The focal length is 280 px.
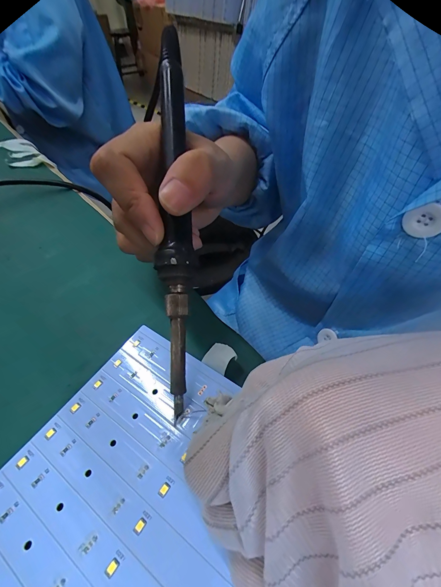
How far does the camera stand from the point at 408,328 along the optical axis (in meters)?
0.195

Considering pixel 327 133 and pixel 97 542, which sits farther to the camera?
pixel 327 133

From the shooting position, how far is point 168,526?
4.57 inches

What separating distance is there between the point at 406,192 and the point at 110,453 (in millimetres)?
207

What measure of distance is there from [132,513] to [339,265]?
200mm

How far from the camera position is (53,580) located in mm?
108

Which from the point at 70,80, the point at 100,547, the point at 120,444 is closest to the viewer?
the point at 100,547

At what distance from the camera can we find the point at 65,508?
0.122 meters

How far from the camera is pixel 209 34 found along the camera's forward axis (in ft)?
3.453

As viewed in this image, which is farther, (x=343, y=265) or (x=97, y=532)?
(x=343, y=265)

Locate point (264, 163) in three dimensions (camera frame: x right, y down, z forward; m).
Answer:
(0.044, -0.129, 0.275)

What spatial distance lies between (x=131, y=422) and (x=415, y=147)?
20.5 cm

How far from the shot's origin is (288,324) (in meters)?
0.304

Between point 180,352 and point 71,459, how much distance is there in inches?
2.85

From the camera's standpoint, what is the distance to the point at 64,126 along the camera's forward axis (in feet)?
2.157

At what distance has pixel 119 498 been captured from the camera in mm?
124

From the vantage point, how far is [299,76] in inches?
8.17

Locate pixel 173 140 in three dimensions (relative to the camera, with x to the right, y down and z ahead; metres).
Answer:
(-0.025, -0.082, 0.149)

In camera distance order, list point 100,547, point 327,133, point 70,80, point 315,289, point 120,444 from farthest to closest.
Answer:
point 70,80
point 315,289
point 327,133
point 120,444
point 100,547

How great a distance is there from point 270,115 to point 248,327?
209 mm

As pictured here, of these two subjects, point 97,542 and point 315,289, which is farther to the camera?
point 315,289

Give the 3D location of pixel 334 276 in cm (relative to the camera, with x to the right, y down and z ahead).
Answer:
(9.2, -1.4, 22.5)

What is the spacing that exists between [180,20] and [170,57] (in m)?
1.367
